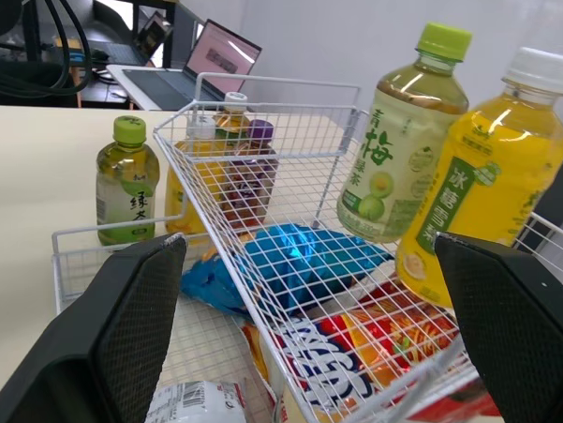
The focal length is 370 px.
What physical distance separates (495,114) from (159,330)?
0.191 metres

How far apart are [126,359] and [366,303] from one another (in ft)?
0.843

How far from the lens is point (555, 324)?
6.1 cm

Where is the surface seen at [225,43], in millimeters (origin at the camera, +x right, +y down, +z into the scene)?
(-185, -553, 1198)

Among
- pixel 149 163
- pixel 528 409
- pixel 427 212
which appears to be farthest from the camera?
pixel 149 163

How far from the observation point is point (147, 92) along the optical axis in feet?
3.567

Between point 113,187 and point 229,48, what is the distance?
97.5cm

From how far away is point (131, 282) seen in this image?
0.227 ft

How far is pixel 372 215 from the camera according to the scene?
0.267 metres

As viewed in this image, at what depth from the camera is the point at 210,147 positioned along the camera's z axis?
39.4cm

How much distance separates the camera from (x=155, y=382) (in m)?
0.078

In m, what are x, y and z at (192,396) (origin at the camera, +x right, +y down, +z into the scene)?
(-0.062, 0.129, 0.255)

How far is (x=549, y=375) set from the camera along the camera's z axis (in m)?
0.061

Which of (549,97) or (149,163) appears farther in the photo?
(149,163)

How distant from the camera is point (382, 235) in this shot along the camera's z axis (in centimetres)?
27.4

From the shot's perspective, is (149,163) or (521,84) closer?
(521,84)

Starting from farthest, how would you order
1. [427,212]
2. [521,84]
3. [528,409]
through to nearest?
[427,212]
[521,84]
[528,409]

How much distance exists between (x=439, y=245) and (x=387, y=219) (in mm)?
168

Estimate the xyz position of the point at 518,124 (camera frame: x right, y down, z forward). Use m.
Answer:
(0.121, -0.044, 0.183)

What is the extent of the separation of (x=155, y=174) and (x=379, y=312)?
252 mm

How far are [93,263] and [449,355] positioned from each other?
358 millimetres

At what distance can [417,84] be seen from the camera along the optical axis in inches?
8.97

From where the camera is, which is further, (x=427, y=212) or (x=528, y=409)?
(x=427, y=212)
